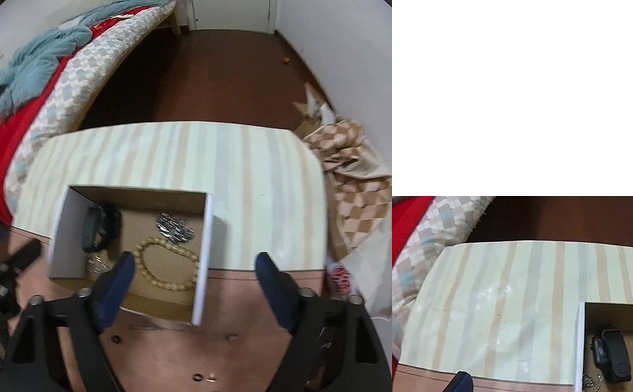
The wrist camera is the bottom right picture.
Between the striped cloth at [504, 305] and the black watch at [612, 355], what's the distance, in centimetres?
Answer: 15.7 centimetres
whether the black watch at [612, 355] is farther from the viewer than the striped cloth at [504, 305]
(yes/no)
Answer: No
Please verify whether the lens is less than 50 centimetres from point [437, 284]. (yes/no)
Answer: Yes
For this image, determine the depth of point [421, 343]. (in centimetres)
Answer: 27.0 centimetres
